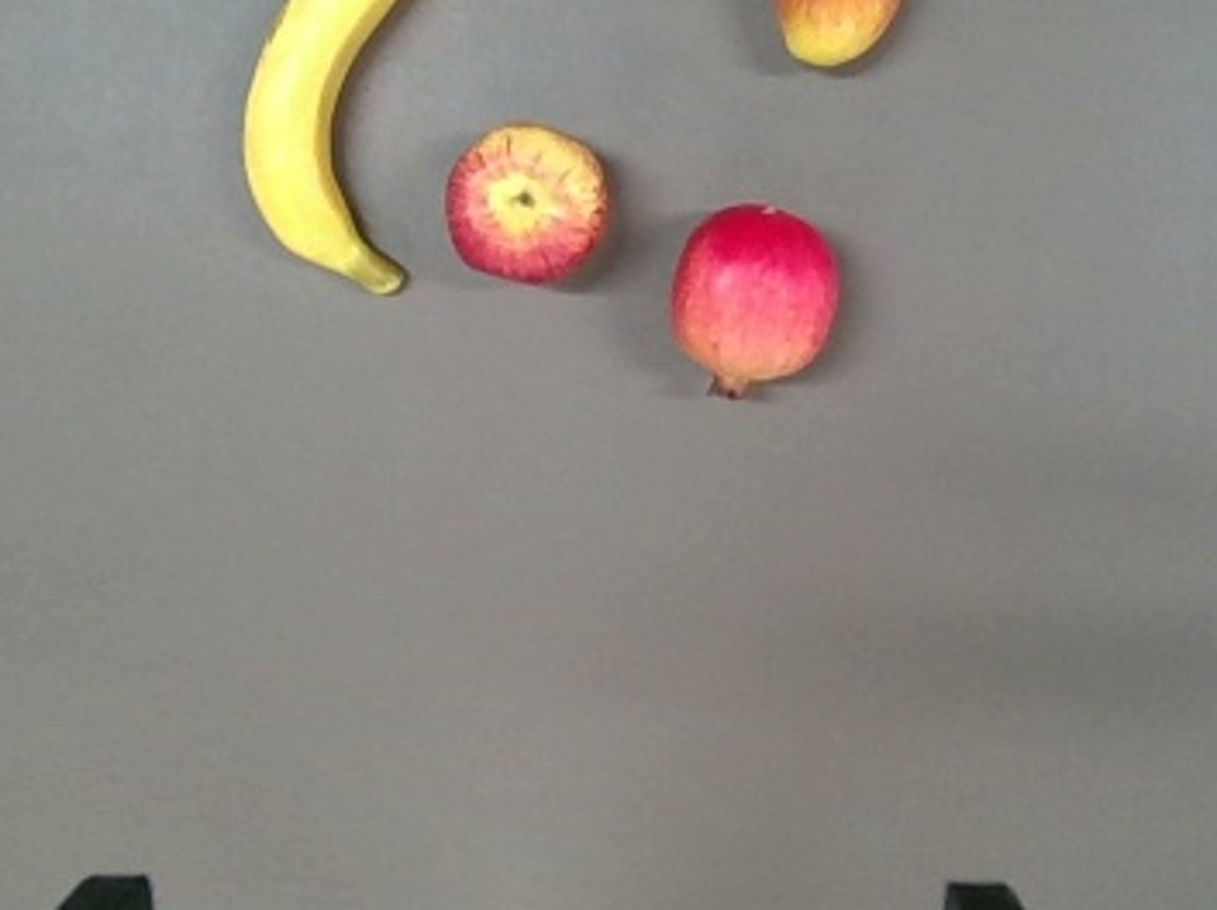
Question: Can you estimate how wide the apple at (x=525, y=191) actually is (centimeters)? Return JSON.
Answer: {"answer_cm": 7.2}

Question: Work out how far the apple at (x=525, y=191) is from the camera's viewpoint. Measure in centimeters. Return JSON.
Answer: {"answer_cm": 58.6}

